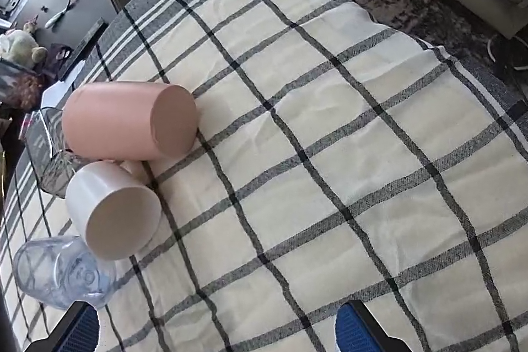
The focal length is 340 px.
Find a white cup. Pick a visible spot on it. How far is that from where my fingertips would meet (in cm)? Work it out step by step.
Where the fingertips would meet: at (219, 307), depth ≈ 12.9 cm
White cup: at (115, 214), depth ≈ 24.8 cm
Forward = object depth - fingertip depth = 24.8 - 12.9 = 11.9 cm
Right of the fingertips ≈ -7.7 cm
Down from the fingertips ≈ -3.6 cm
Distance = √(forward² + right² + down²) = √(11.9² + (-7.7)² + (-3.6)²) = 14.6 cm
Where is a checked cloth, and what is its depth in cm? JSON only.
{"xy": [350, 164], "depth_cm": 19.8}
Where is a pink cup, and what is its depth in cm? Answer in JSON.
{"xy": [115, 119], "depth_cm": 24.3}
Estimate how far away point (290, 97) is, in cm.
22.9
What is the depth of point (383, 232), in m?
0.180
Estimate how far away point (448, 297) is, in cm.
15.2
